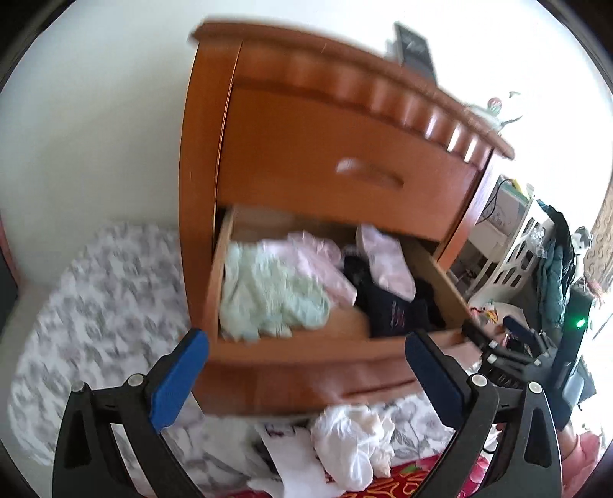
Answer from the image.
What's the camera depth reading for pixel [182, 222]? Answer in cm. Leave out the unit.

26

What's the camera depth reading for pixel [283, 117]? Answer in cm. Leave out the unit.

21

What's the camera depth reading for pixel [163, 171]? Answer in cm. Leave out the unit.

54

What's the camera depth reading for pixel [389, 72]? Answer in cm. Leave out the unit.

18

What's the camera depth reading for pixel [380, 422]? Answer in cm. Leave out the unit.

21

